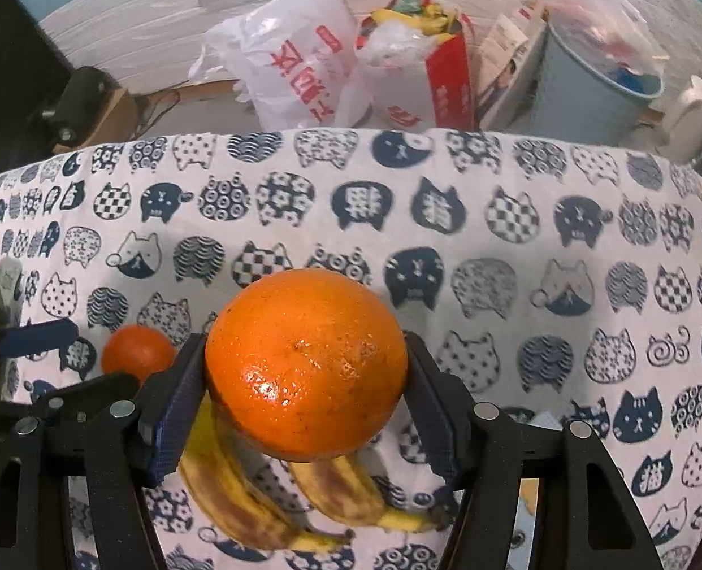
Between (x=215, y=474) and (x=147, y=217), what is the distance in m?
0.190

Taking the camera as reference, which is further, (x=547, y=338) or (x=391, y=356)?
(x=547, y=338)

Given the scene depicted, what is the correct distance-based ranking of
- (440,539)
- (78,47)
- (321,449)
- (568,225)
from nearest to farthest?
(321,449), (440,539), (568,225), (78,47)

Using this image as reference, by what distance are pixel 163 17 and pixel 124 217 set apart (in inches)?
26.09

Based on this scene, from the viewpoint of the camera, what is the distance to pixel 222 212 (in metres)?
0.226

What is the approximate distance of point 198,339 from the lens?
106 millimetres

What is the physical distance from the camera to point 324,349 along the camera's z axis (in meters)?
0.089

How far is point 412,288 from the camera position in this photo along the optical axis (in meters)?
0.201

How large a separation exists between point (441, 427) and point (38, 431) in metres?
0.098

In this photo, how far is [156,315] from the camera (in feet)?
0.699

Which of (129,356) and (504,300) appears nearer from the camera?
(129,356)

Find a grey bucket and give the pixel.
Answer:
[589, 81]

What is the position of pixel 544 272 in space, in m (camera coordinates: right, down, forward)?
(0.123, -0.005, 0.197)

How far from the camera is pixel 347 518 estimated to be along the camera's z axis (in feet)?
0.506

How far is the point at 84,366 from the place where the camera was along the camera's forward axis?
0.198 metres

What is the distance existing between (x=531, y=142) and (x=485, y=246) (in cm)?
8.4

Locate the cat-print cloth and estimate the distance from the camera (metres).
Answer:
(544, 284), 0.197 metres

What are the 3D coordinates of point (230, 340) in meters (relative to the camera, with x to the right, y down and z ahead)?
(-0.033, 0.016, 0.094)

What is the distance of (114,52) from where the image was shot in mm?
599
